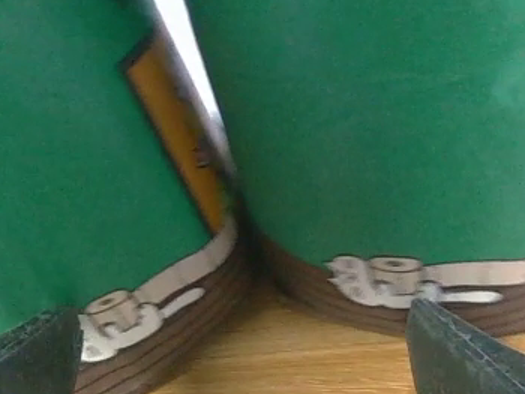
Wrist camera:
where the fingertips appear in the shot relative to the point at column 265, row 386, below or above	Above.
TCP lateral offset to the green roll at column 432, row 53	Right 3.7 cm.
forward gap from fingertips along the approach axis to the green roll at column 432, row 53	1.5 cm.
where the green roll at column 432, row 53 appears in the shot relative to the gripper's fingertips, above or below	Above.
